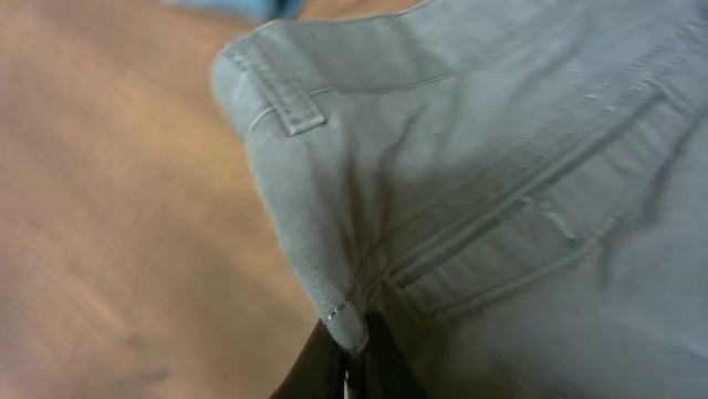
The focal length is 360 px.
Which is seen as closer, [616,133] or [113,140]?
[616,133]

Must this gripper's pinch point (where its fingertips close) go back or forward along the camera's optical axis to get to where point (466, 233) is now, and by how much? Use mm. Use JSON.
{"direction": "forward", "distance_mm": 89}

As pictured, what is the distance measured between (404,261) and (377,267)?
1.5 cm

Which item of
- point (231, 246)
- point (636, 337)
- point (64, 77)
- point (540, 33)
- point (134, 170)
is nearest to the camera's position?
point (636, 337)

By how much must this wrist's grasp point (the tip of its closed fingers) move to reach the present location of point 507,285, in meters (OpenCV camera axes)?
(0.076, 0.007, 0.078)

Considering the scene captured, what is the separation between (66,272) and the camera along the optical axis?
0.992 feet

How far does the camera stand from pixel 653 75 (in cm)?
15.9

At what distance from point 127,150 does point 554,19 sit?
1.016ft

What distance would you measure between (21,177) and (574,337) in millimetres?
463

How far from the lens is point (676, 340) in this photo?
145 mm

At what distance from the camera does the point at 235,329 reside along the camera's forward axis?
0.761ft

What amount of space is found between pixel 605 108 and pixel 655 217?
0.05m

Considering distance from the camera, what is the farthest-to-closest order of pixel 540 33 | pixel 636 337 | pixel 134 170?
pixel 134 170, pixel 540 33, pixel 636 337

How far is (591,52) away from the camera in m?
0.17

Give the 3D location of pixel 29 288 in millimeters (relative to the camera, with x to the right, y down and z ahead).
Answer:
(-286, 80, 316)

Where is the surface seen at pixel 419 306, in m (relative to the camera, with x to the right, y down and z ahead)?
(0.036, 0.057, 0.189)

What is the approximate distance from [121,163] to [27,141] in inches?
5.54

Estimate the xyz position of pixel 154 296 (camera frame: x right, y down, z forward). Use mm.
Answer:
(-143, 71, 259)

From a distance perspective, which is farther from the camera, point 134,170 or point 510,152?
point 134,170

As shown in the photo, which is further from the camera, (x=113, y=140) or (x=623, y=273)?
(x=113, y=140)

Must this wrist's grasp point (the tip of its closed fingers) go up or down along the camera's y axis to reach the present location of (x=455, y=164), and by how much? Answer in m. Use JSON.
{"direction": "up", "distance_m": 0.052}

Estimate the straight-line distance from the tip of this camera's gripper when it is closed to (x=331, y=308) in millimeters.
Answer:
9

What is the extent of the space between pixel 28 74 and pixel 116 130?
0.16 m

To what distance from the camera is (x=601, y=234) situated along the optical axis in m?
0.16

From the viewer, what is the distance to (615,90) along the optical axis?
0.537 ft

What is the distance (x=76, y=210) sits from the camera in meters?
0.30

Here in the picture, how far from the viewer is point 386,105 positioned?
0.680 feet
